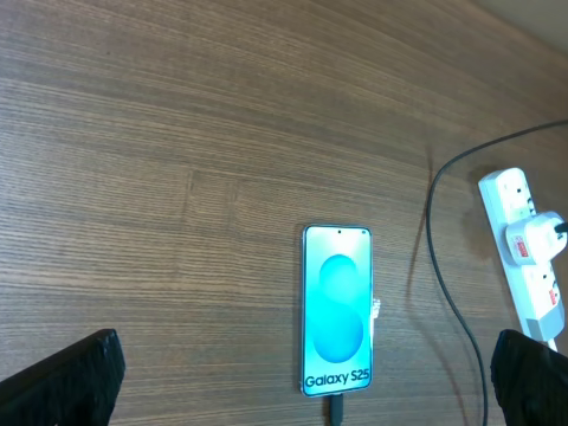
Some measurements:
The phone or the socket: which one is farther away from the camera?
Between the phone and the socket, the one lying at greater depth is the socket.
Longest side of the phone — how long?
The estimate for the length of the phone is 14.7 cm.
